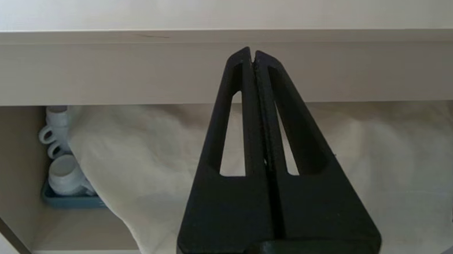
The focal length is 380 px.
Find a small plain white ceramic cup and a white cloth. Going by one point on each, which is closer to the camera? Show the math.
Small plain white ceramic cup: at (69, 184), depth ≈ 69.5 cm
White cloth: at (393, 139), depth ≈ 62.6 cm
Depths: 62.6 < 69.5
Closer to the camera: white cloth
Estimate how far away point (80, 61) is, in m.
0.36
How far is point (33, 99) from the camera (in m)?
0.40
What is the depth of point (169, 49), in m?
0.35
